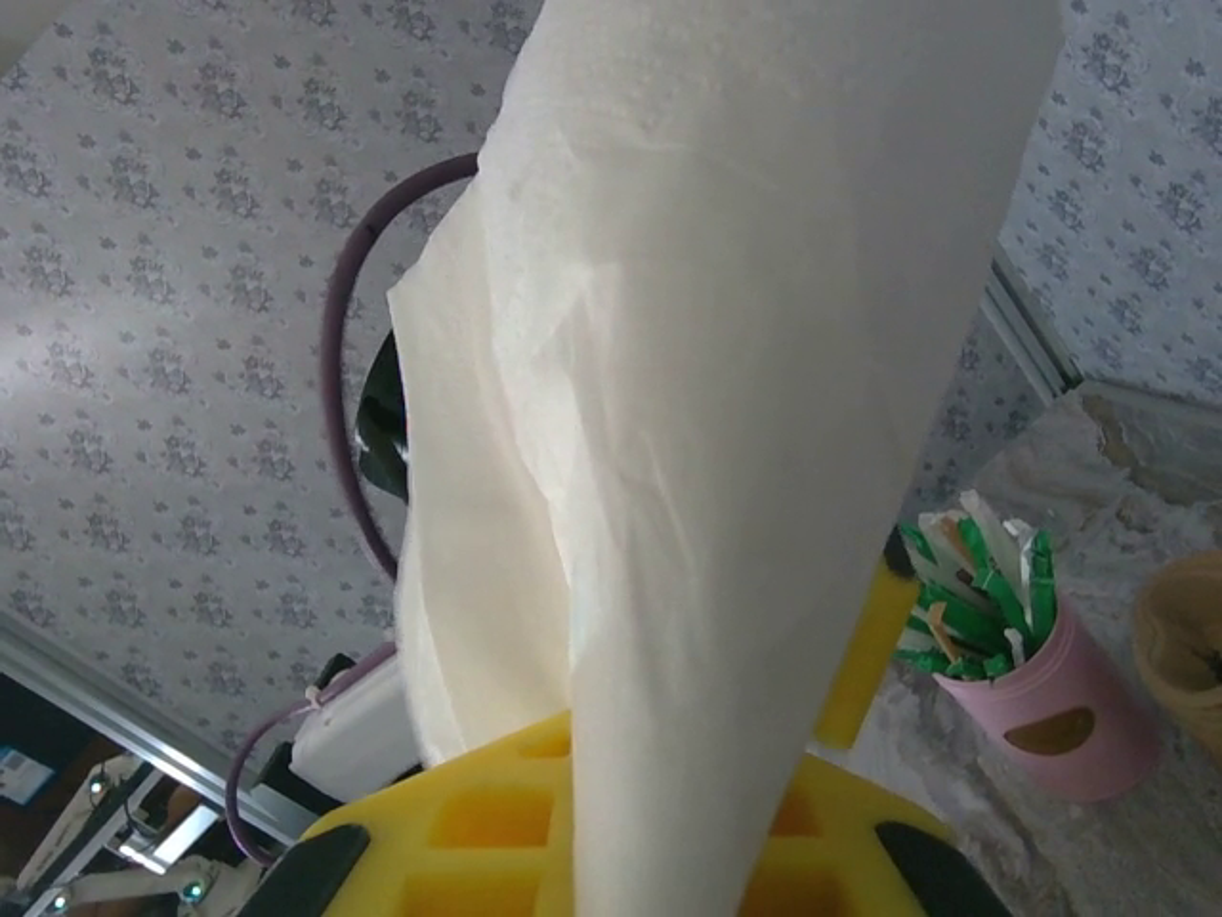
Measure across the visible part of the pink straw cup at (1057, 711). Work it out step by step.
True size ≈ 9.5 cm
Edges: (1007, 752), (1114, 667)
Size in the image = √((1114 − 1007)² + (752 − 667)²) = 137 px
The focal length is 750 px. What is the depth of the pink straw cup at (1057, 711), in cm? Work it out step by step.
Distance from the camera = focal length × true size ÷ size in the image = 750 × 9.5 ÷ 137 = 52.0 cm
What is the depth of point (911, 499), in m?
0.92
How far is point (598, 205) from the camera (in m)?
0.07
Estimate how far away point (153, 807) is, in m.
0.94
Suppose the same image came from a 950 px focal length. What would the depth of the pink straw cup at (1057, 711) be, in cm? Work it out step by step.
Distance from the camera = focal length × true size ÷ size in the image = 950 × 9.5 ÷ 137 = 65.9 cm
